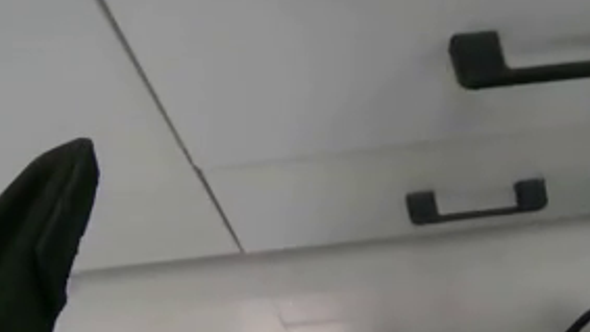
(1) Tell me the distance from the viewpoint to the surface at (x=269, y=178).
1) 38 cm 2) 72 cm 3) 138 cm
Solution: 1) 38 cm
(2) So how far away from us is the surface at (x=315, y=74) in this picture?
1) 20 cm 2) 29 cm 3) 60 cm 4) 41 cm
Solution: 2) 29 cm
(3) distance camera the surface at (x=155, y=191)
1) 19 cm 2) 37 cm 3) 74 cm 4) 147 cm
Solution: 2) 37 cm
